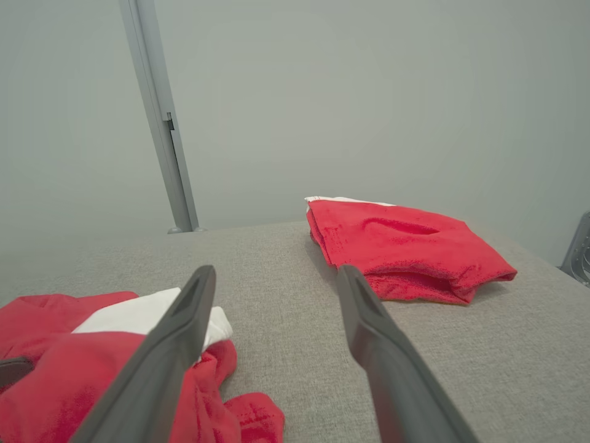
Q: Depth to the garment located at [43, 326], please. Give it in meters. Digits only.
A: 0.21
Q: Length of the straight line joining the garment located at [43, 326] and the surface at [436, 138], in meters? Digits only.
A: 0.75
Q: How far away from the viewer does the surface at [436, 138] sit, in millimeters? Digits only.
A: 707
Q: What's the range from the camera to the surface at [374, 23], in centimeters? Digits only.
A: 61
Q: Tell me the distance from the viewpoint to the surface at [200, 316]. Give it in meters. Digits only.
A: 0.08
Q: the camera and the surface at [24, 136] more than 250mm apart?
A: Yes.
